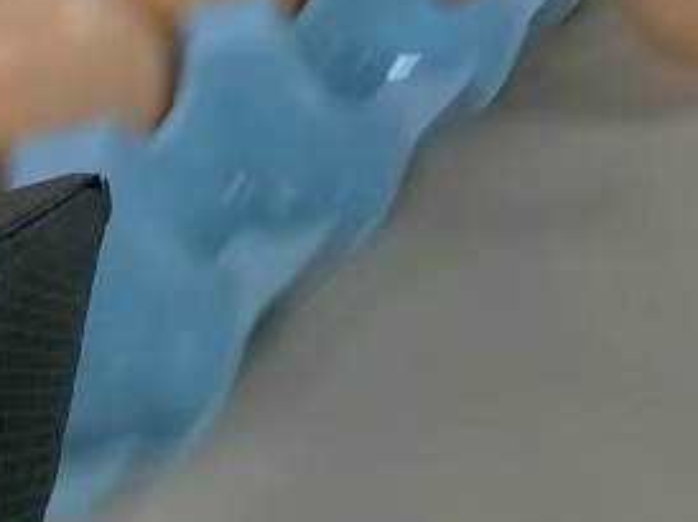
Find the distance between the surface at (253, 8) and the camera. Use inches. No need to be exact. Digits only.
8
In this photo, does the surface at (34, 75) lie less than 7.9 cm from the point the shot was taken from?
No
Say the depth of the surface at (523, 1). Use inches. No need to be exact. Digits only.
9
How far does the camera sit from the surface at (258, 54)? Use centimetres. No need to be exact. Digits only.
20
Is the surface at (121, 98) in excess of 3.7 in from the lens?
Yes
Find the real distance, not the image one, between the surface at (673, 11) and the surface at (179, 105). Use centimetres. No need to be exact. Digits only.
12
